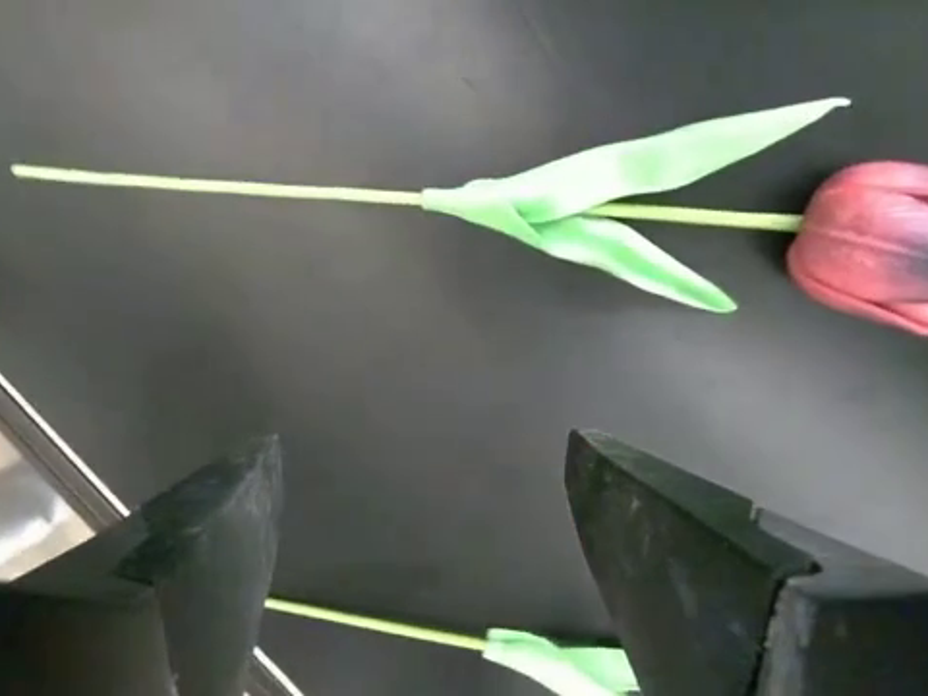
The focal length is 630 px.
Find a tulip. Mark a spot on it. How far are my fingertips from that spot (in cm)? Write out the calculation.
Where the fingertips would meet: pixel (438, 455), depth ≈ 10.9 cm
Tulip: pixel (890, 244), depth ≈ 17.2 cm
Ahead = object depth - fingertip depth = 17.2 - 10.9 = 6.3 cm
Right of the fingertips ≈ 13.1 cm
Down from the fingertips ≈ -4.7 cm
Distance = √(ahead² + right² + down²) = √(6.3² + 13.1² + (-4.7)²) = 15.3 cm
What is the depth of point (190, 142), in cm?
23.8
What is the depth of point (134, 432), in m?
0.282
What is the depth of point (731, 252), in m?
0.196
